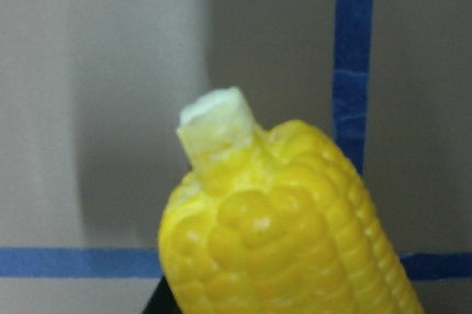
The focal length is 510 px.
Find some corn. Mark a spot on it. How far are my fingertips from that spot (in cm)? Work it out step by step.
Where the fingertips would meet: at (349, 268), depth ≈ 16.0 cm
Corn: at (285, 259), depth ≈ 10.2 cm
Forward = object depth − fingertip depth = 10.2 − 16.0 = -5.8 cm
Right of the fingertips ≈ -1.7 cm
Down from the fingertips ≈ -2.3 cm
Distance = √(forward² + right² + down²) = √((-5.8)² + (-1.7)² + (-2.3)²) = 6.5 cm
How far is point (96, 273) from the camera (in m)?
0.155
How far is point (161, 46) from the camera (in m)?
0.140
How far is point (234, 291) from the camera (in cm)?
10.2
